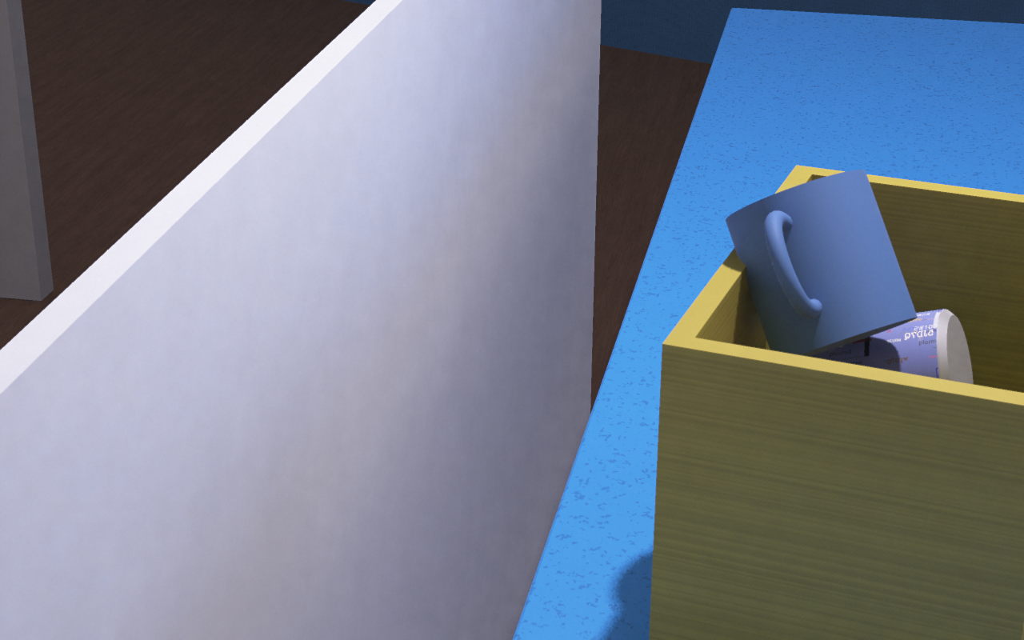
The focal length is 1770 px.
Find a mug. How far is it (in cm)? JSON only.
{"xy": [821, 265], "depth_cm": 99.1}
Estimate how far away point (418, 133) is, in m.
1.48
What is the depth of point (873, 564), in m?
0.93
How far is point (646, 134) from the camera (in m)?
4.58
